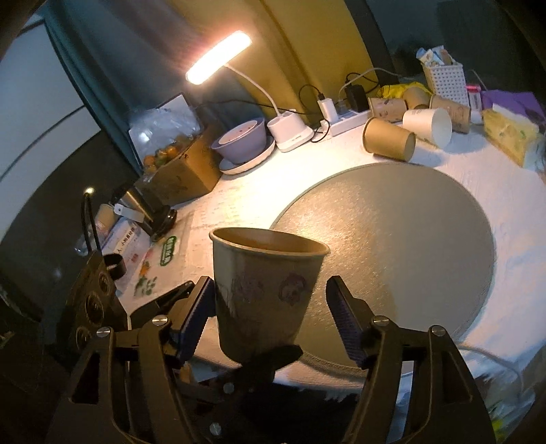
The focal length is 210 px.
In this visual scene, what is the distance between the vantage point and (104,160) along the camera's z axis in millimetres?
516

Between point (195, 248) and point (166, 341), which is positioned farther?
point (195, 248)

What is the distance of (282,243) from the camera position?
14.0 centimetres

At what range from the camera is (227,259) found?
95 mm

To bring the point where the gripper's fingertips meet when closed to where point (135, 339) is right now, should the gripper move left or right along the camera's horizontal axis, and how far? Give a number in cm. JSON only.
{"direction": "left", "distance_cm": 5.7}

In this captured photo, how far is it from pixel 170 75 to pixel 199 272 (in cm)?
60.3

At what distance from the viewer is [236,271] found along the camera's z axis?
0.093 meters

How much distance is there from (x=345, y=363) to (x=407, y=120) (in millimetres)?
388

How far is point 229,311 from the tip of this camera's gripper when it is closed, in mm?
37

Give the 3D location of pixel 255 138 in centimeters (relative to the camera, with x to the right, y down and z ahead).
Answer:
(-3.9, -21.3, 50.2)

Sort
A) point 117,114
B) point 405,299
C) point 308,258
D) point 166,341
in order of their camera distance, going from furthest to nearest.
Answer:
point 117,114 → point 405,299 → point 308,258 → point 166,341

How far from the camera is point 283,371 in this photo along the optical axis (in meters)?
0.171

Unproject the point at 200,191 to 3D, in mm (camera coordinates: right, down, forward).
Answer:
(-190, -87, 546)

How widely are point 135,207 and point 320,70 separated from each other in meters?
0.602

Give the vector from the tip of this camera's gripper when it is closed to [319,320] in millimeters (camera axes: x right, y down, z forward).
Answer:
(49, 62, 63)

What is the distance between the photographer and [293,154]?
1.599 feet

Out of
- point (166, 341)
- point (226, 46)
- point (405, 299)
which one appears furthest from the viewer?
point (226, 46)

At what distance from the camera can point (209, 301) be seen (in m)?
0.101

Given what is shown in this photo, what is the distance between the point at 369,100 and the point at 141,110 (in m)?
0.668

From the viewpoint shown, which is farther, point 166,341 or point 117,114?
point 117,114

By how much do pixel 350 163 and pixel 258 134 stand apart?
25.6cm

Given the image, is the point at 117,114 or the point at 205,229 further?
the point at 117,114

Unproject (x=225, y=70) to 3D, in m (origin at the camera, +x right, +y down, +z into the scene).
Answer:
(-0.119, -0.404, 0.441)

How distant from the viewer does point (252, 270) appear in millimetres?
90

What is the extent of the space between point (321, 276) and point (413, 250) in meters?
0.109

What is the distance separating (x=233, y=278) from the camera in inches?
3.74

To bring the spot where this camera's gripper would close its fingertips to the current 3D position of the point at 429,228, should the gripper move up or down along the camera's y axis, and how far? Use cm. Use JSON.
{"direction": "up", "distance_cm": 3.0}
